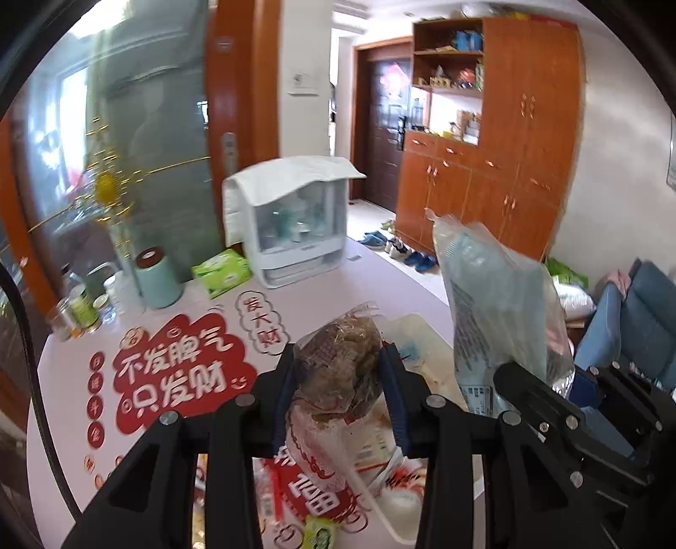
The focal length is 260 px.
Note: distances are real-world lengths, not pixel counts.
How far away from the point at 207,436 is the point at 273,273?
552mm

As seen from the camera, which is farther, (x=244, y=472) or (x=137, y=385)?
(x=137, y=385)

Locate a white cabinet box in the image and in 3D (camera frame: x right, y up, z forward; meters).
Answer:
(292,228), at (-0.099, 0.129, 0.567)

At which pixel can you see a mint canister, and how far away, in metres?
(156, 278), 0.500 metres

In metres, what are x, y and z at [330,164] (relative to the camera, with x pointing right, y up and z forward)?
(-0.014, 0.273, 0.543)

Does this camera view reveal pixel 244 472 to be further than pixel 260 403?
No

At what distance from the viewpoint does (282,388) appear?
8.5cm

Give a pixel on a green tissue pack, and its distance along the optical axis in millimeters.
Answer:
(222,270), 581 millimeters

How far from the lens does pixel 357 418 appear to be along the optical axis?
10.8cm

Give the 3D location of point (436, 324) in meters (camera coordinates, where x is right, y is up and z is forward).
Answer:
(0.220, -0.085, 0.537)

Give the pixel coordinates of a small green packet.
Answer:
(320, 532)

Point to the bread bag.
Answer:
[494, 312]

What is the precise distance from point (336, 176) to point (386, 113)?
2.59 metres

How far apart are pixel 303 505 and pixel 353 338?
313 millimetres

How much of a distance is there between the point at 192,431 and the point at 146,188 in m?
0.66

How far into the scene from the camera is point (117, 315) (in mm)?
507

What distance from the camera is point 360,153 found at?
2.90 meters

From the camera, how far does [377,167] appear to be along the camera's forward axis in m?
2.88

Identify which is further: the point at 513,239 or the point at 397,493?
the point at 513,239

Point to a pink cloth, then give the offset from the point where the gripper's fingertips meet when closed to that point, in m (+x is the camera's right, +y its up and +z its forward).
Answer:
[177, 362], offset (-0.313, -0.117, 0.298)

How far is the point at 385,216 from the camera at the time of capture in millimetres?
2798

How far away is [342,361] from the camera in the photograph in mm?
105

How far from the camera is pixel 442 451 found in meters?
0.05
